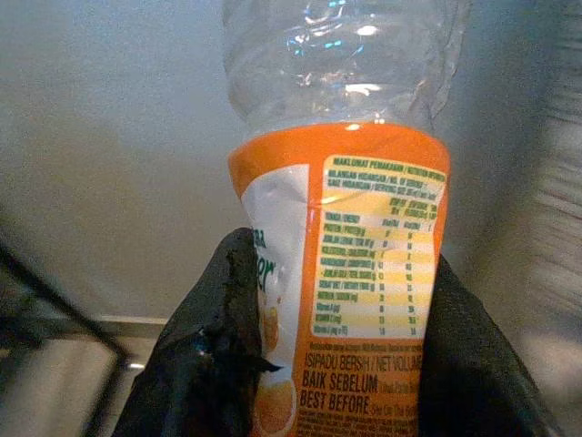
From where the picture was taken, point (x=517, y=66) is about 32 centimeters away.
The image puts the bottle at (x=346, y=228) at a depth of 6 centimeters.
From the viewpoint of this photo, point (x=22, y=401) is 82 centimeters away.
